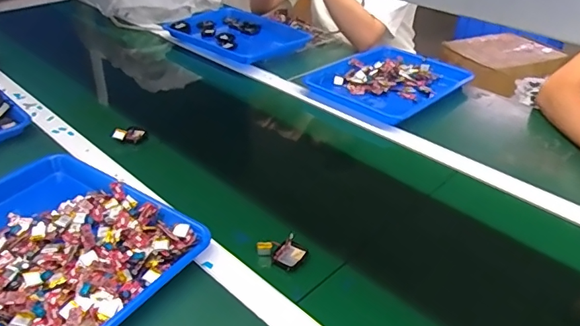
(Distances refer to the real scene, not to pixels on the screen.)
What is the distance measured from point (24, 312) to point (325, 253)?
0.35 m

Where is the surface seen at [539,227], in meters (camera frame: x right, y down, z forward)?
(0.536, 0.138, 1.053)

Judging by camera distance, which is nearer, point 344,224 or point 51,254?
point 51,254

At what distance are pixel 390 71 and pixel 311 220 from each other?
912 millimetres

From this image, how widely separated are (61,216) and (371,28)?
83.1 cm

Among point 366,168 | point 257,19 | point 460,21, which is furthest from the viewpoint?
point 460,21

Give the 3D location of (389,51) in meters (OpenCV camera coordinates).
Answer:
(0.227, -0.256, 1.119)

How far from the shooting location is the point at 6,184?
67.4cm

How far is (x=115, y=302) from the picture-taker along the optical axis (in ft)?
1.71

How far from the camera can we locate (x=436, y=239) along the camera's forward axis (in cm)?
161.9

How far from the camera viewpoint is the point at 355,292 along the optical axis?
0.58m

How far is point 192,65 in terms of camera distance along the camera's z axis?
129.4 centimetres

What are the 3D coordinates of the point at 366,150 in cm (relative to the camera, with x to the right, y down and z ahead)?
(22.1, -3.7, 141.5)

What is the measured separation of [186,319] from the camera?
525 millimetres

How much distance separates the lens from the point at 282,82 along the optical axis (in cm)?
103.8

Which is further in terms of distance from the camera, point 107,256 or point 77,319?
point 107,256

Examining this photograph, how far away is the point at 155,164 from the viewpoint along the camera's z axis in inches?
33.43

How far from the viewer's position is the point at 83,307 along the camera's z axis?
0.51m

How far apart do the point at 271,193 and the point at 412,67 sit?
3.190ft

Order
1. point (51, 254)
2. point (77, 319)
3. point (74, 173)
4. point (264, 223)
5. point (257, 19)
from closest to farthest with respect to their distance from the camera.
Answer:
point (77, 319)
point (51, 254)
point (74, 173)
point (264, 223)
point (257, 19)

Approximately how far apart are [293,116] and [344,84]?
0.35m

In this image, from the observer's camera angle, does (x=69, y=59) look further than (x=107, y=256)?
Yes

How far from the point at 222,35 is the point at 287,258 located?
2.394 feet
